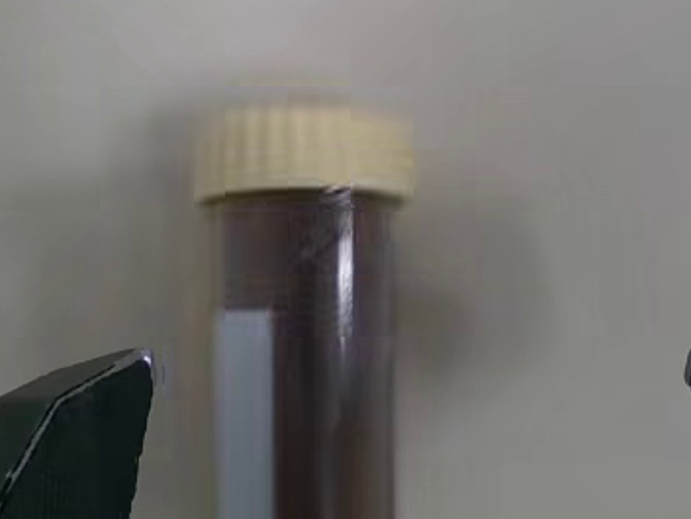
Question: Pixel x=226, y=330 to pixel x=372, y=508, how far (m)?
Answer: approx 0.036m

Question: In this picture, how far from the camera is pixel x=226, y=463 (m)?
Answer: Roughly 0.119m from the viewpoint.

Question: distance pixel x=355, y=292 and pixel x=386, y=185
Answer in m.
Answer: roughly 0.017m

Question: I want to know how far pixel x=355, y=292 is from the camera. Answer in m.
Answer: Approximately 0.117m.

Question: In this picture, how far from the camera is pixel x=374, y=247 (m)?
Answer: Maybe 0.120m.

